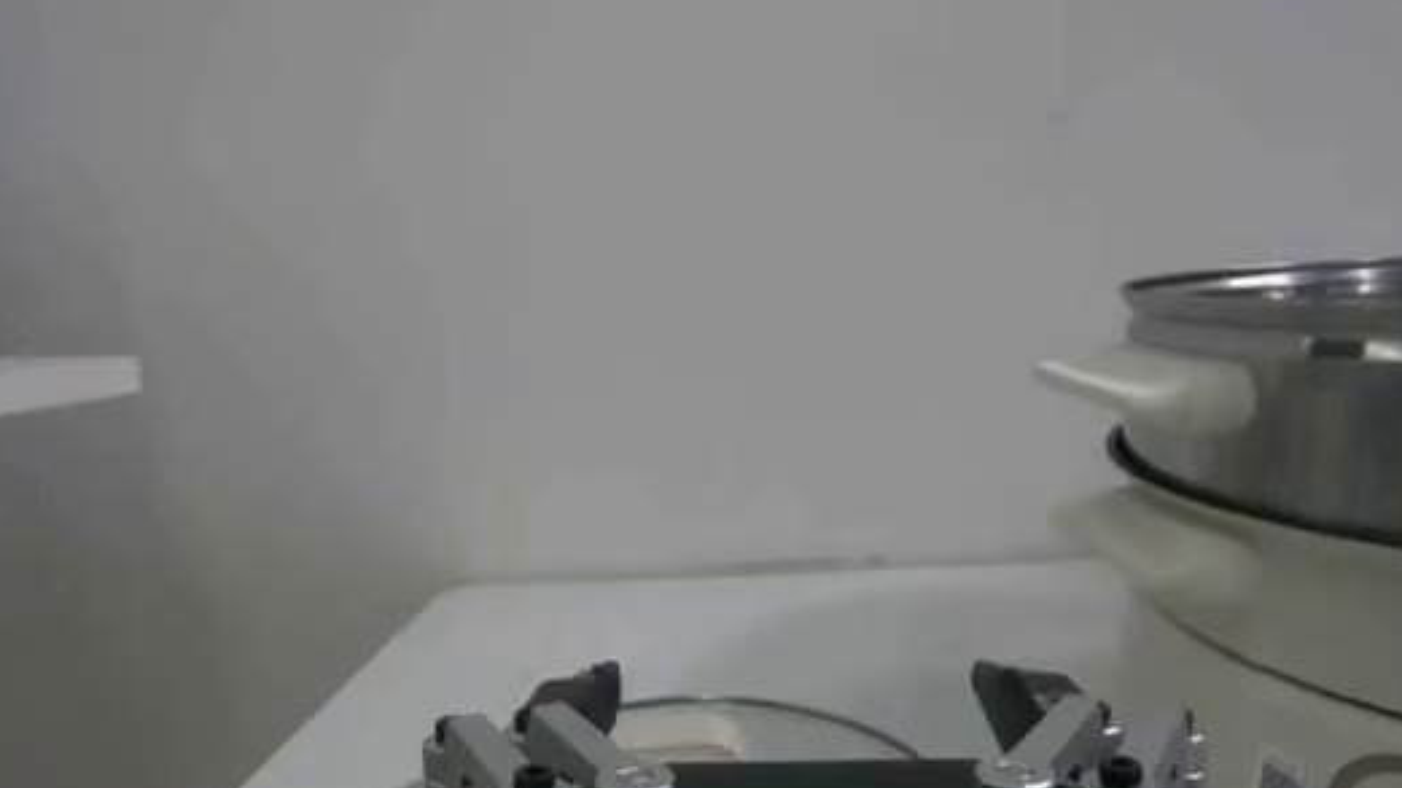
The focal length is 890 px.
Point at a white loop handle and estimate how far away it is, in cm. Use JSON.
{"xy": [1185, 396], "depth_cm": 30.1}
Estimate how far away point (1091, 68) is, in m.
0.61
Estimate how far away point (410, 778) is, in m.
0.45
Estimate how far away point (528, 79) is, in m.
0.62
